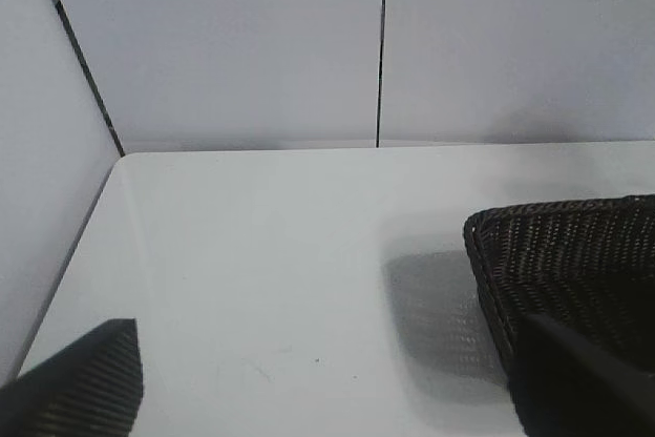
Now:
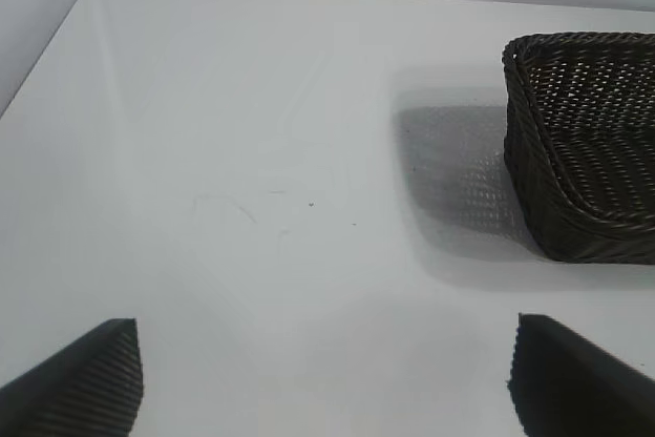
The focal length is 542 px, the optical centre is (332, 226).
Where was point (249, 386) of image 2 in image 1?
out of view
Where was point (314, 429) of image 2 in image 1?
out of view
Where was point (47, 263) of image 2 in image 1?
hidden
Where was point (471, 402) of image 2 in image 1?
out of view
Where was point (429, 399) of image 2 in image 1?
out of view
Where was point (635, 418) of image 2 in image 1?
on the gripper
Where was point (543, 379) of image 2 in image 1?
on the gripper
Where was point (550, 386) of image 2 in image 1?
on the gripper
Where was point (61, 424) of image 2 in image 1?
on the gripper
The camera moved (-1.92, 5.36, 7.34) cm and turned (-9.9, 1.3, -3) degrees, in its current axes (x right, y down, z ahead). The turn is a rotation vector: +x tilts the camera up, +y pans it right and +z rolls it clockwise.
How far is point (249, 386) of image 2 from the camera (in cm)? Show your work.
Match in image 1: out of view, so can't triangulate
Depth ≈ 38.7 cm
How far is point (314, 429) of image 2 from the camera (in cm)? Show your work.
Match in image 1: out of view, so can't triangulate
Depth ≈ 37.0 cm
